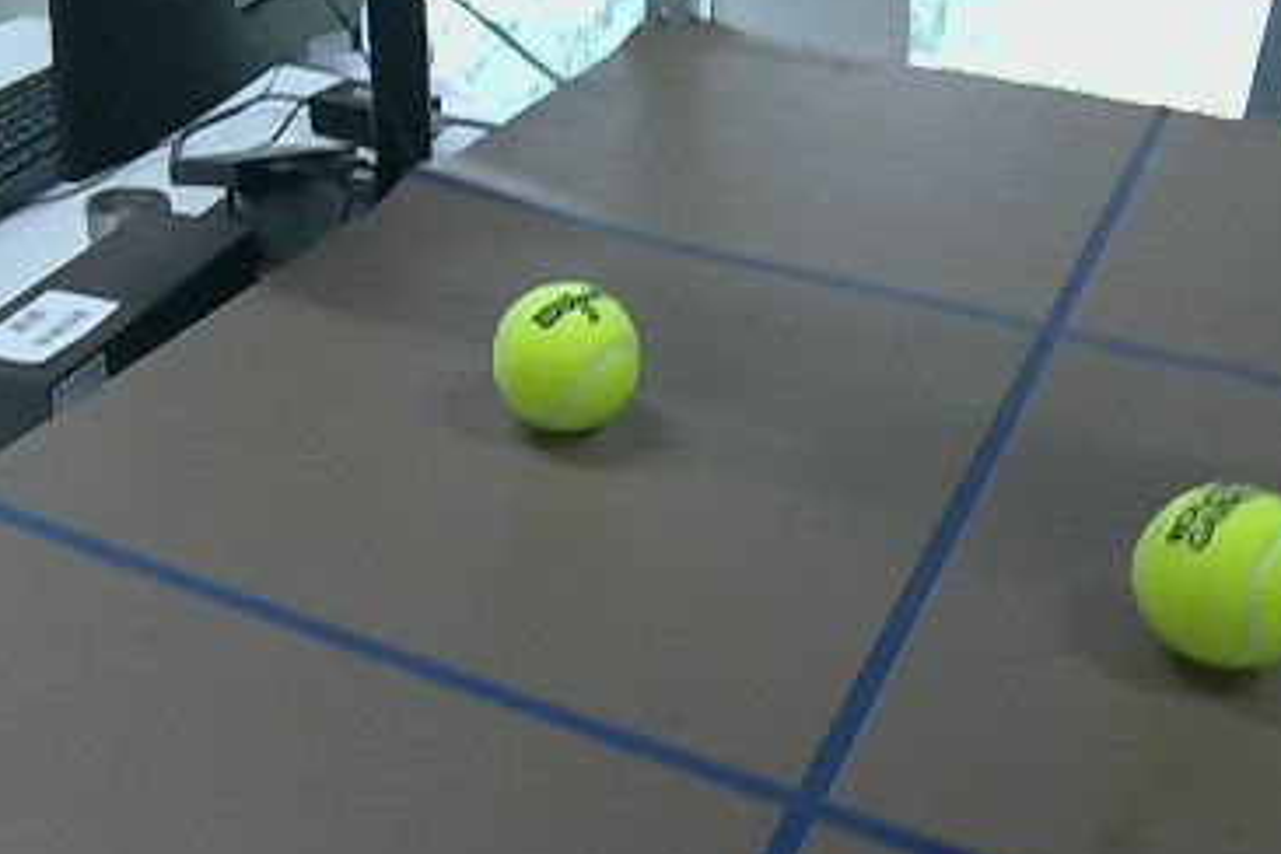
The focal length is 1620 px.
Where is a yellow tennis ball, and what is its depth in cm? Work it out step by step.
Pixel: (1230, 565)
Edges: (1230, 484), (1230, 670)
Size in pixels = 670 - 484 = 186 px
True size ≈ 6.9 cm
Depth = focal length · true size / size in pixels = 1620 · 6.9 / 186 = 60.1 cm
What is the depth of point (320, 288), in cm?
88.4
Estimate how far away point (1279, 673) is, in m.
0.626
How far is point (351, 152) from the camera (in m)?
1.175
